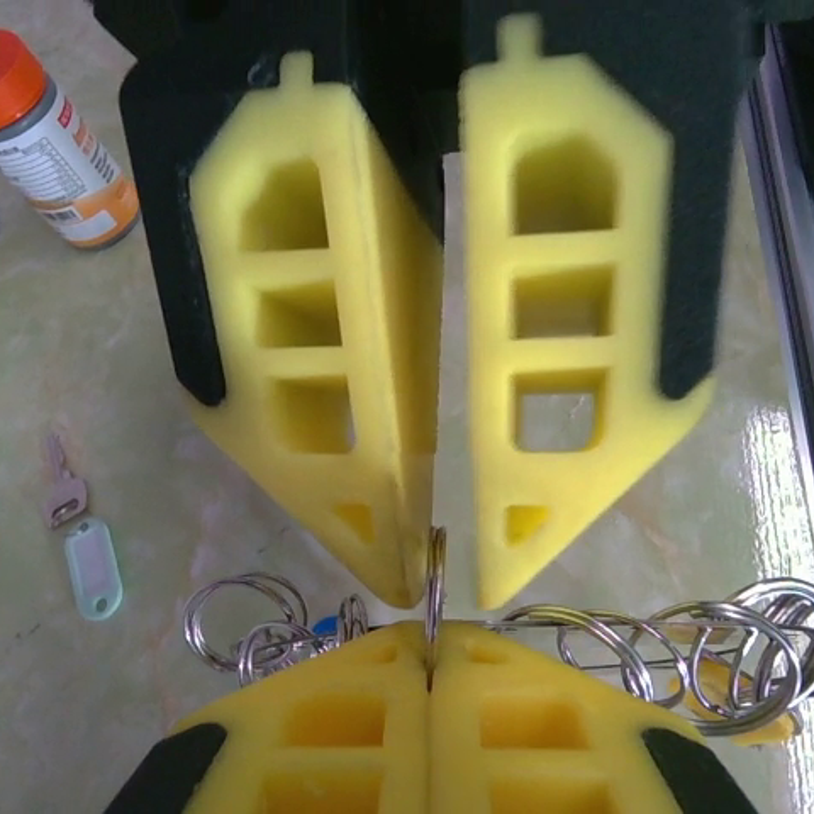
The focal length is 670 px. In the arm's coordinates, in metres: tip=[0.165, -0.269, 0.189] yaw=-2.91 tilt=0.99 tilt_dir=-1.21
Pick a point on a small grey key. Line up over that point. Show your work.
Small grey key: pixel (61, 487)
Where the gripper would land: (430, 614)
Gap right in the image ≈ -0.222 m
Gap up in the image ≈ 0.094 m
Image right, in the arm's axes = (cos(yaw), sin(yaw)) = (cos(-2.91), sin(-2.91)) = (-0.973, -0.230)
Image up, in the arm's axes = (-sin(yaw), cos(yaw)) = (0.230, -0.973)
Move = gap right × image right + gap up × image up = -0.222 × (-0.973, -0.230) + 0.094 × (0.230, -0.973) = (0.238, -0.040) m
New position = tip + move = (0.165, -0.269) + (0.238, -0.040) = (0.403, -0.309) m
Length of the move = √(0.238² + (-0.040)²) = 0.241 m
Already lined up (within 0.02 m)? 0.241 ≥ 0.02, so no
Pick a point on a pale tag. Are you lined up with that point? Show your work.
Pale tag: pixel (94, 568)
Where the gripper would land: (430, 614)
Gap right in the image ≈ -0.193 m
Gap up in the image ≈ 0.053 m
Image right, in the arm's axes = (cos(yaw), sin(yaw)) = (cos(-2.91), sin(-2.91)) = (-0.973, -0.230)
Image up, in the arm's axes = (-sin(yaw), cos(yaw)) = (0.230, -0.973)
Move = gap right × image right + gap up × image up = -0.193 × (-0.973, -0.230) + 0.053 × (0.230, -0.973) = (0.200, -0.007) m
New position = tip + move = (0.165, -0.269) + (0.200, -0.007) = (0.365, -0.276) m
Length of the move = √(0.200² + (-0.007)²) = 0.200 m
Lined up (within 0.02 m)? 0.200 ≥ 0.02, so no
